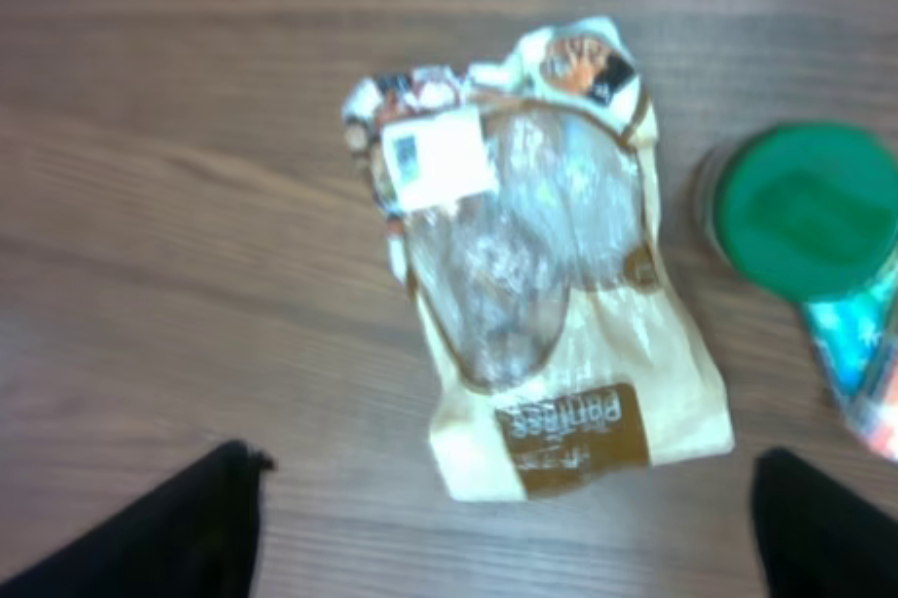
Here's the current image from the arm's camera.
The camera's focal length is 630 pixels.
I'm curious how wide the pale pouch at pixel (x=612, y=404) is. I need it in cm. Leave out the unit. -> 12.6
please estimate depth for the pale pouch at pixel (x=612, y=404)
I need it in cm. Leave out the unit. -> 30.3
